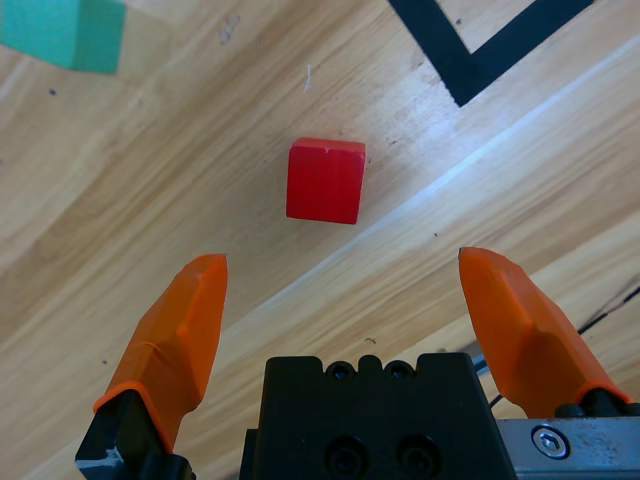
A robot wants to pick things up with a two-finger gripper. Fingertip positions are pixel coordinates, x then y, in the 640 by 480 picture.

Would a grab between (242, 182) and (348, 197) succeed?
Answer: No

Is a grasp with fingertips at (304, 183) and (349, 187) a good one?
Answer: No

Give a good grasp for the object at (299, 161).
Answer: [[276, 171], [380, 179]]

